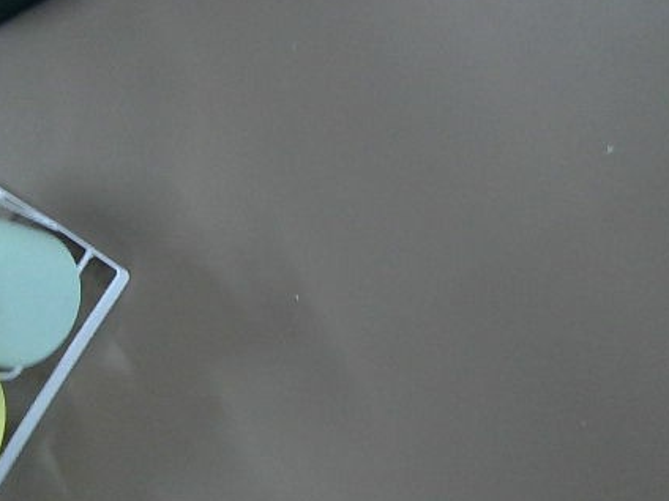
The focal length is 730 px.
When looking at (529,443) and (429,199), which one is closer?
(529,443)

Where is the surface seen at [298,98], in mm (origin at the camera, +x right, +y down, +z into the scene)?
(-23, -101, 487)

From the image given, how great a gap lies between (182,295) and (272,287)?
0.193 feet

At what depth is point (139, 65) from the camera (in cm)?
51.0

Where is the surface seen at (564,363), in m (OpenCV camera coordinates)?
(0.134, 0.066, 0.426)

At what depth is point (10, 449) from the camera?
46.0cm

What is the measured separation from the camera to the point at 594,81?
0.460 meters

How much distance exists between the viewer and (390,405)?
0.436 m

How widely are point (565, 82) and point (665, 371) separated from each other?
0.187 m

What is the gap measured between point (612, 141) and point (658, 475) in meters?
0.199

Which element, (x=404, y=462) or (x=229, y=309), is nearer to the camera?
(x=404, y=462)

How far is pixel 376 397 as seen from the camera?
43.9 centimetres

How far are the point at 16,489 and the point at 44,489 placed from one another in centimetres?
1.9

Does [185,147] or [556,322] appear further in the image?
[185,147]

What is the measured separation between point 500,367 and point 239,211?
0.192 meters

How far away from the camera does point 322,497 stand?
16.96 inches

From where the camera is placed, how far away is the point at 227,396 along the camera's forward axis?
17.82 inches

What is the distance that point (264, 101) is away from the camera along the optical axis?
1.610 feet

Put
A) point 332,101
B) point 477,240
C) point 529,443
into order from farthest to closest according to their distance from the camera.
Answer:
point 332,101 > point 477,240 > point 529,443

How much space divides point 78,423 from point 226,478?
0.103m

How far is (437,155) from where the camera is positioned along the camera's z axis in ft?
1.525

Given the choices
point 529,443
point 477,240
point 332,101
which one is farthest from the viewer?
point 332,101

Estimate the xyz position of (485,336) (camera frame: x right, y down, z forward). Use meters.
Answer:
(0.090, 0.051, 0.437)
